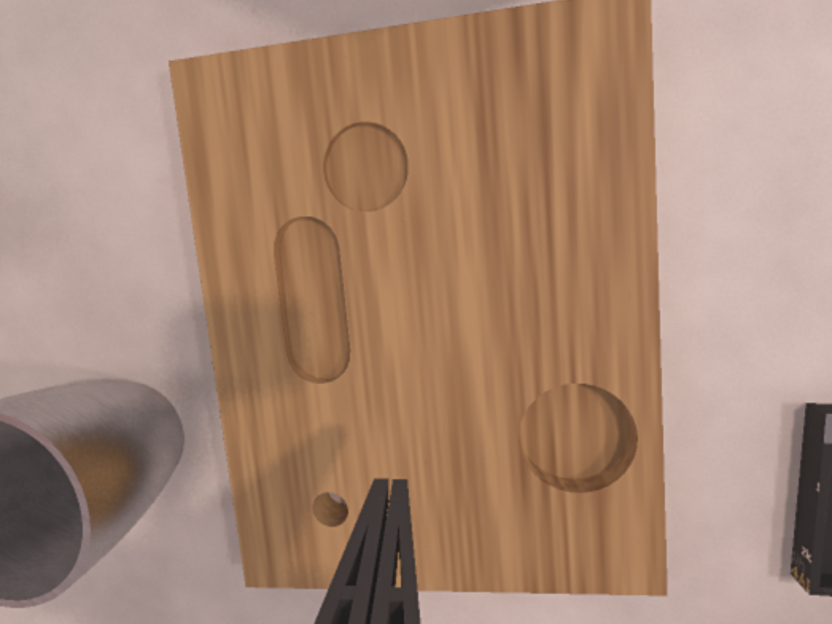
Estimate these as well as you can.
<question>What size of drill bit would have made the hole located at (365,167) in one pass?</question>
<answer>3.2 centimeters</answer>
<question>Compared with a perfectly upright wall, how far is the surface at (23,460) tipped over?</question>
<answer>11 degrees</answer>
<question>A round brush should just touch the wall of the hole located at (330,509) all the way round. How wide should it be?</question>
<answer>1.5 centimeters</answer>
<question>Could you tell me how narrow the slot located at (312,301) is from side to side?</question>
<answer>2.6 centimeters</answer>
